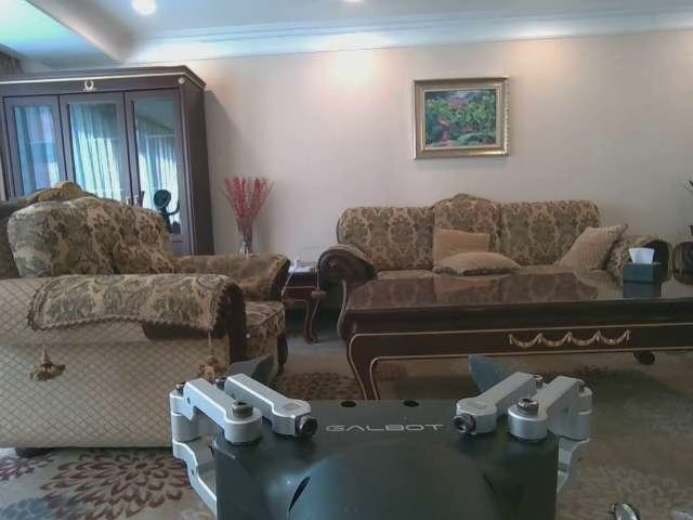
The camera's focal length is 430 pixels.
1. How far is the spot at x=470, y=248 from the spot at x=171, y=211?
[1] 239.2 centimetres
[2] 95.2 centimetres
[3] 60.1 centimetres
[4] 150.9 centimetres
[1]
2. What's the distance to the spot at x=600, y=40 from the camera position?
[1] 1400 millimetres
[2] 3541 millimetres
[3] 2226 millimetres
[2]
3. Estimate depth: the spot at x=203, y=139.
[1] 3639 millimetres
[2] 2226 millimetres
[1]
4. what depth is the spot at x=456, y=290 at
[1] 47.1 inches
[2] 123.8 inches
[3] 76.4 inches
[3]
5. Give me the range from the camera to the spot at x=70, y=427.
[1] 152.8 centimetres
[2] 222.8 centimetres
[1]
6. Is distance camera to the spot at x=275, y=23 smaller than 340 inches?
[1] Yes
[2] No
[1]
